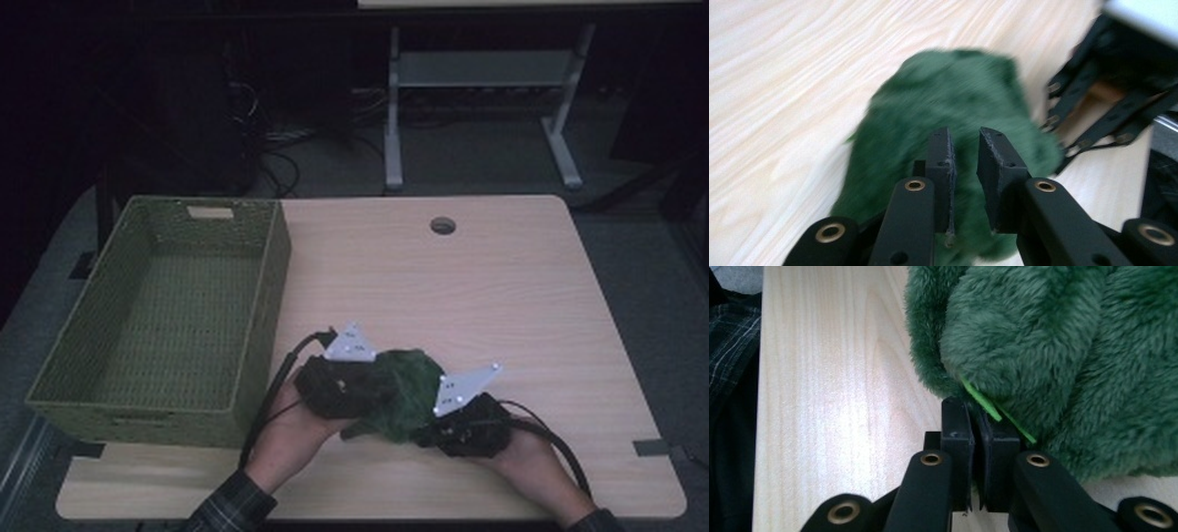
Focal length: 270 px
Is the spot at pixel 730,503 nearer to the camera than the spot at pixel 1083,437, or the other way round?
The spot at pixel 1083,437.
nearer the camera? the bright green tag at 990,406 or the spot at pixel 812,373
The bright green tag at 990,406.
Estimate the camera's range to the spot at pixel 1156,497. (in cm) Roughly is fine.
10 cm.
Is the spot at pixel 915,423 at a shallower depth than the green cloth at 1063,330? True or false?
False.
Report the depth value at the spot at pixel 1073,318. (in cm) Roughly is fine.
7 cm.
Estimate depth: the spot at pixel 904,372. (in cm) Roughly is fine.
14 cm.
